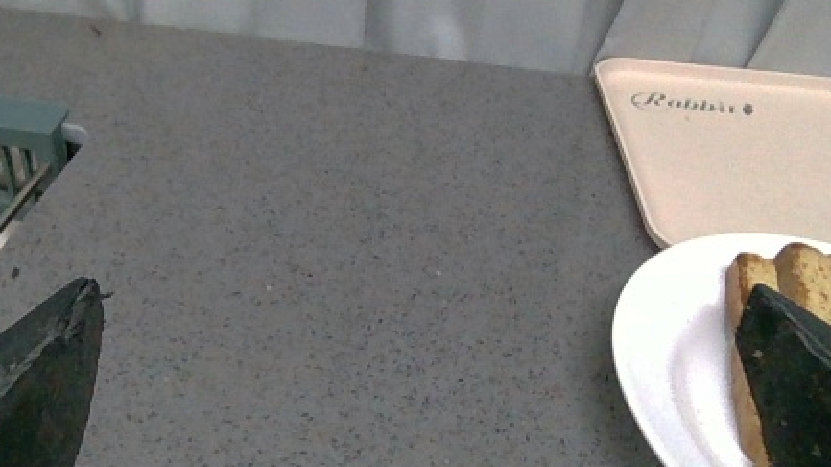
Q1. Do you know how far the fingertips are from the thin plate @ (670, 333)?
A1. Approx. 33 cm.

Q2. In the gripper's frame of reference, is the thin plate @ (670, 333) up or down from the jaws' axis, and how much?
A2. Down 20 cm.

